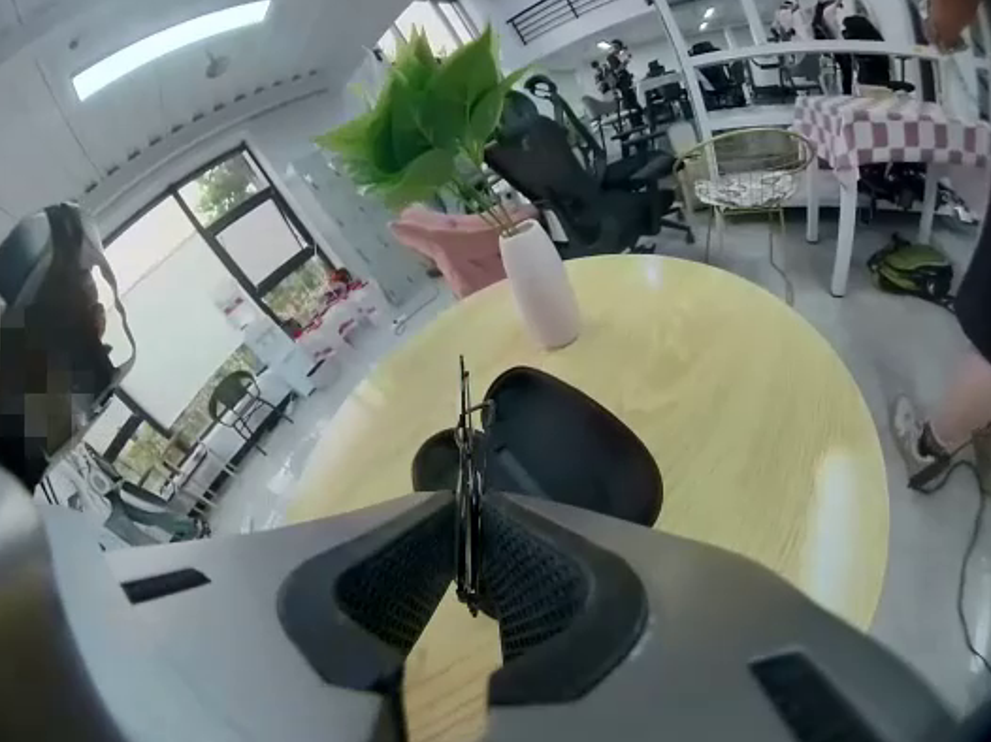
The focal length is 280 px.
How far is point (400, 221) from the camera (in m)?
1.388
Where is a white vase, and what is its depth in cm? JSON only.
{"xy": [532, 262], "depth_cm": 24.4}
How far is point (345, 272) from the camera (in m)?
3.072
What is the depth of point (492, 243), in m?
1.336
